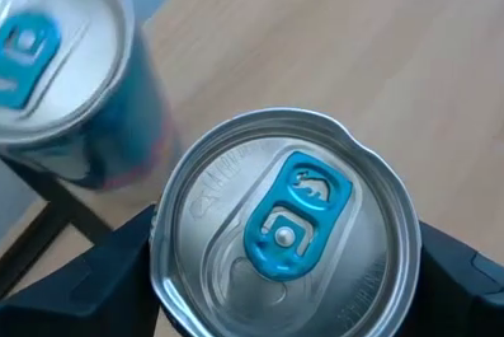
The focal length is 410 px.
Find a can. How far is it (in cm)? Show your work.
Position in the image: (286, 234)
Opposite edges: (151, 240), (419, 240)
Span in pixels = 419 - 151 = 268 px
Physical span: about 5.2 cm
Distance = focal length * physical span / span in pixels = 410 * 5.2 / 268 = 8.0 cm
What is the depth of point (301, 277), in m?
0.083
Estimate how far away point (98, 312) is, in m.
0.059
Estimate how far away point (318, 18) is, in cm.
24.1
